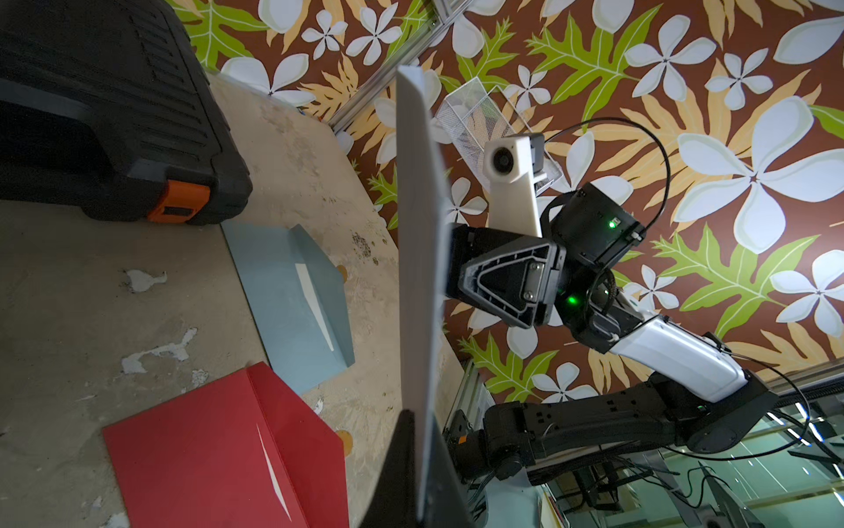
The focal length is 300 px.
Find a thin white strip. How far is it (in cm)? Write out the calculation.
Pixel: (309, 292)
Edges: (299, 263), (325, 340)
Size in pixels = √((325 - 299)² + (340 - 263)²) = 81 px
Physical size ≈ 11.6 cm
Distance = focal length · physical size / size in pixels = 300 · 11.6 / 81 = 43.0 cm
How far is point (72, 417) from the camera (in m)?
0.200
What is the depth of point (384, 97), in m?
0.824
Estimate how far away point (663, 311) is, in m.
0.643
